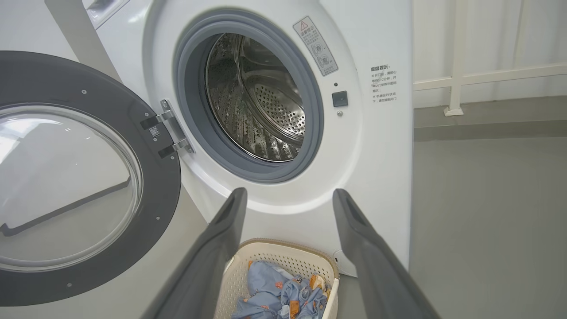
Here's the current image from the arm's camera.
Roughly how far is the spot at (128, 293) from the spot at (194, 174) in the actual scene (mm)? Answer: 493
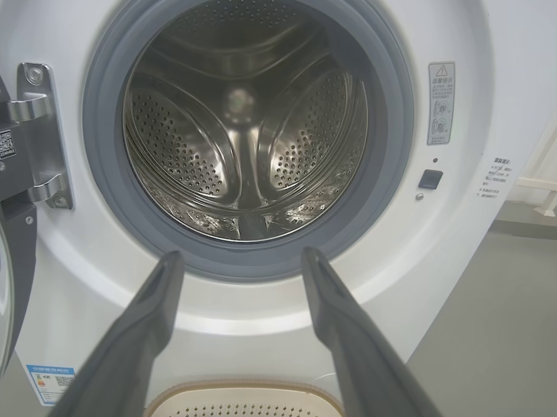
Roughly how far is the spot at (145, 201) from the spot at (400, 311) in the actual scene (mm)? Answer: 358
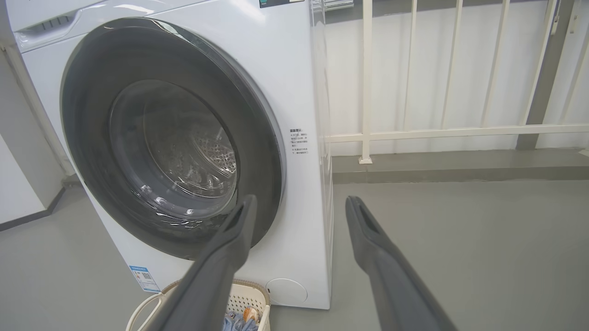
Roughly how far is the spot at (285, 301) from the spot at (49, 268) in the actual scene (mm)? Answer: 975
